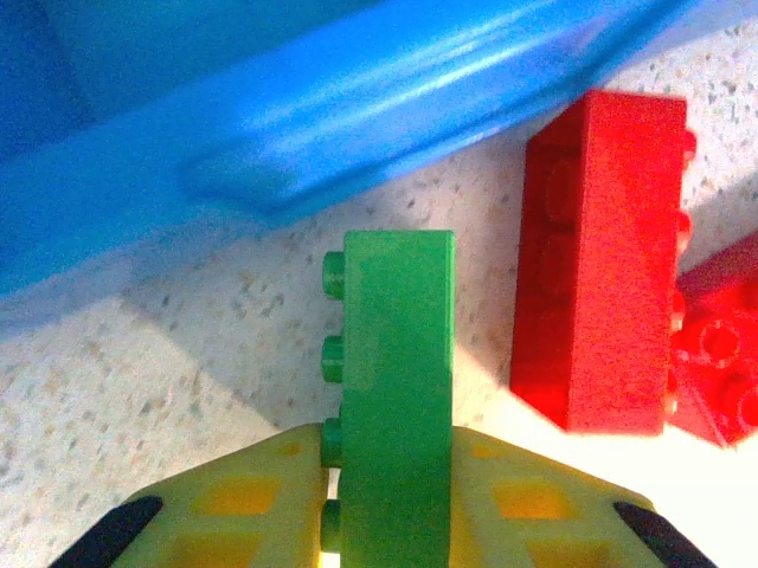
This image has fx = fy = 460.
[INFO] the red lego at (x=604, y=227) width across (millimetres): 33
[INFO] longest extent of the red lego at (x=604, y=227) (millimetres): 62
